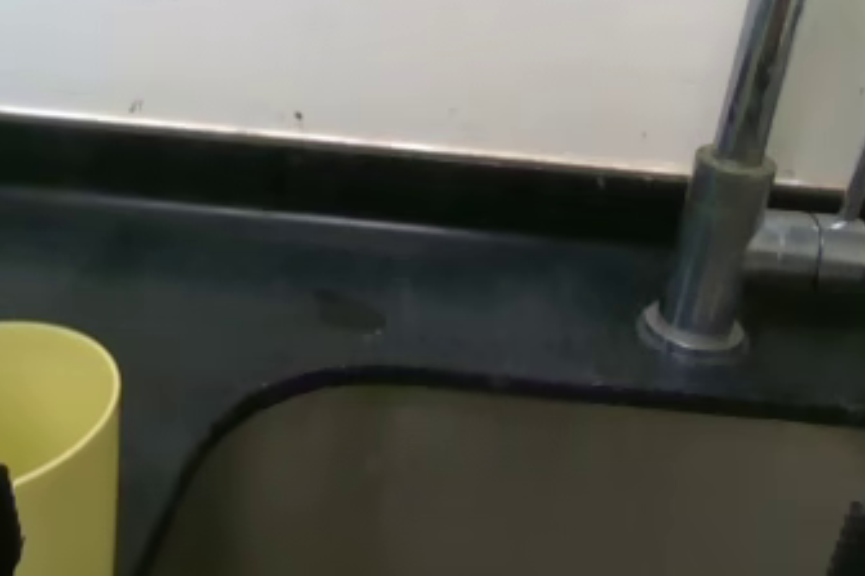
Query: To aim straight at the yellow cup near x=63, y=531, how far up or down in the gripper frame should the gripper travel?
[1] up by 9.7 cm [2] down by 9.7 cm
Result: [2] down by 9.7 cm
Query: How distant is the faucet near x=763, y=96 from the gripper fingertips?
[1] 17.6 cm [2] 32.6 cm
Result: [2] 32.6 cm
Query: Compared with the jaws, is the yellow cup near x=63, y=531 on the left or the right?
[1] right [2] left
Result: [2] left
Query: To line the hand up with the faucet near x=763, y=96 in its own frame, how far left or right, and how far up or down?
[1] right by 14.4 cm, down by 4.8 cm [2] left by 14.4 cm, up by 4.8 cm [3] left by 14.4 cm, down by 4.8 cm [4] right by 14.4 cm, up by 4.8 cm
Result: [1] right by 14.4 cm, down by 4.8 cm
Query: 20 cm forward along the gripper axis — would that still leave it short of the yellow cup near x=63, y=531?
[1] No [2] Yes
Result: [1] No
